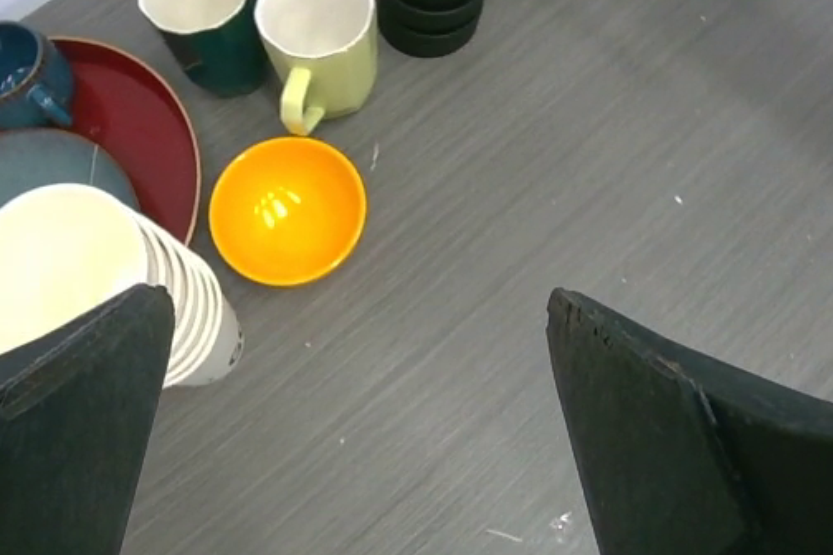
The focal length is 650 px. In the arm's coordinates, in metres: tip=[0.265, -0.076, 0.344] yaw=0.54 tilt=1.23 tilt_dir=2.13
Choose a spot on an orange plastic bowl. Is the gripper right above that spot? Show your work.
Orange plastic bowl: pixel (288, 208)
Going straight down, the gripper lands at: (393, 401)
Error right in the picture ~ -0.076 m
Error up in the picture ~ 0.139 m
Picture right, in the arm's axes = (cos(yaw), sin(yaw)) = (cos(0.54), sin(0.54)) = (0.858, 0.514)
Picture up, in the arm's axes = (-sin(yaw), cos(yaw)) = (-0.514, 0.858)
Move = error right * picture right + error up * picture up = -0.076 * (0.858, 0.514) + 0.139 * (-0.514, 0.858) = (-0.137, 0.080) m
Goal = tip + move = (0.265, -0.076) + (-0.137, 0.080) = (0.128, 0.004) m
Distance to move = sqrt((-0.137)**2 + 0.080**2) = 0.159 m
Lined up (within 0.02 m)? 0.159 >= 0.02, so no
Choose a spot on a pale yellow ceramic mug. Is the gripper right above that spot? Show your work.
Pale yellow ceramic mug: pixel (316, 15)
Going straight down, the gripper lands at: (393, 401)
Error right in the picture ~ -0.047 m
Error up in the picture ~ 0.258 m
Picture right, in the arm's axes = (cos(yaw), sin(yaw)) = (cos(0.54), sin(0.54)) = (0.858, 0.514)
Picture up, in the arm's axes = (-sin(yaw), cos(yaw)) = (-0.514, 0.858)
Move = error right * picture right + error up * picture up = -0.047 * (0.858, 0.514) + 0.258 * (-0.514, 0.858) = (-0.173, 0.197) m
Goal = tip + move = (0.265, -0.076) + (-0.173, 0.197) = (0.092, 0.121) m
Distance to move = sqrt((-0.173)**2 + 0.197**2) = 0.262 m
Lined up (within 0.02 m)? 0.262 >= 0.02, so no
